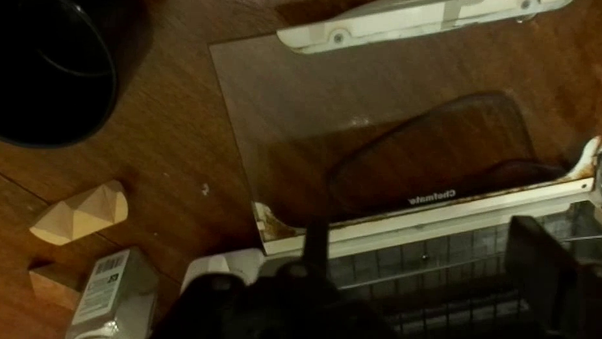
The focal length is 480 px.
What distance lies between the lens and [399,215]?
379mm

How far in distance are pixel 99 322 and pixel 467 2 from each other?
1.050 feet

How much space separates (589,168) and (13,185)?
17.63 inches

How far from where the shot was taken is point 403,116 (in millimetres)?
368

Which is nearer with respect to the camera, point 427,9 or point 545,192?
point 427,9

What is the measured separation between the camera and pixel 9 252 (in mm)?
396

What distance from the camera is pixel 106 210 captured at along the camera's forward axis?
36.4 centimetres

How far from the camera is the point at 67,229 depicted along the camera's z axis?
364mm

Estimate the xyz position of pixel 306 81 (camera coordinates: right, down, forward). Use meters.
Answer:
(0.005, -0.063, 0.347)

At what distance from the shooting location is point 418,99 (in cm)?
36.3

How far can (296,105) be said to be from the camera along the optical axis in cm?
35.6

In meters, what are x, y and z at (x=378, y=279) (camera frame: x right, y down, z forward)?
(0.066, 0.093, 0.398)

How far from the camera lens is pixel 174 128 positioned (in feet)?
1.17

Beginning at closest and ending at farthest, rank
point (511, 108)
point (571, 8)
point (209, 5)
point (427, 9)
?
point (427, 9), point (209, 5), point (571, 8), point (511, 108)

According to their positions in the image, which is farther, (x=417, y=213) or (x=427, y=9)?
(x=417, y=213)

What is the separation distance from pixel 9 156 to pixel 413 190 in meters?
0.31

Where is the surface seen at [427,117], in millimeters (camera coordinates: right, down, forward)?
(99, -41, 371)

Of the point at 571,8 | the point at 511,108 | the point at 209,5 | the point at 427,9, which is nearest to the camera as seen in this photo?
the point at 427,9

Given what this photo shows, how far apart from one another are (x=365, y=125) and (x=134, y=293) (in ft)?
0.72

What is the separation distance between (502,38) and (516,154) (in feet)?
0.34

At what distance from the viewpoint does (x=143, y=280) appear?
0.39 metres

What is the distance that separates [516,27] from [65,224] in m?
0.36

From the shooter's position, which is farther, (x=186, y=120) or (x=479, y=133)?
(x=479, y=133)
